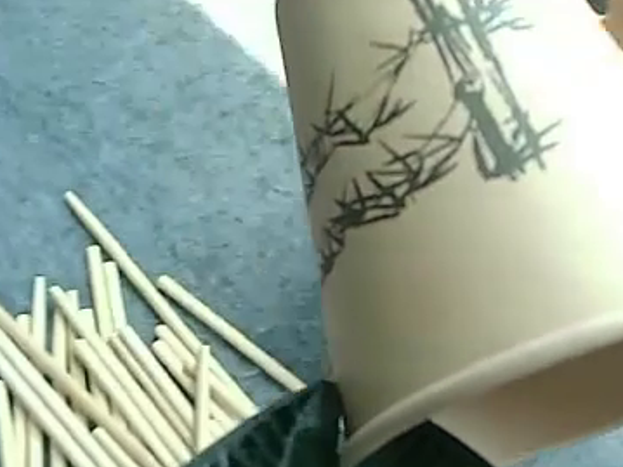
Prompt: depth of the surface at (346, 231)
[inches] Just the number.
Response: 4.7

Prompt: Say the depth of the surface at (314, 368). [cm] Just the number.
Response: 35.0

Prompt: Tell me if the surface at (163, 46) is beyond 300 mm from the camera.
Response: Yes

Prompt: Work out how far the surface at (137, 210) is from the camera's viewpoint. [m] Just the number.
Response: 0.368

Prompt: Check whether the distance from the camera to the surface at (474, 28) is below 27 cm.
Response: Yes

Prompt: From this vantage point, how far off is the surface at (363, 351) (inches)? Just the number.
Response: 4.4

